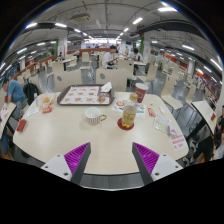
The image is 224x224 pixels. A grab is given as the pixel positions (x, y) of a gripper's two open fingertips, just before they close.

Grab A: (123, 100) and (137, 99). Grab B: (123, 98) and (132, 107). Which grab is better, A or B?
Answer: A

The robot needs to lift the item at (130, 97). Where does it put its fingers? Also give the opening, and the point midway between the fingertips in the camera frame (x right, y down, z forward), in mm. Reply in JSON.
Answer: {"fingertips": [[124, 103], [138, 98]], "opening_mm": 85, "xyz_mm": [81, -45, 363]}

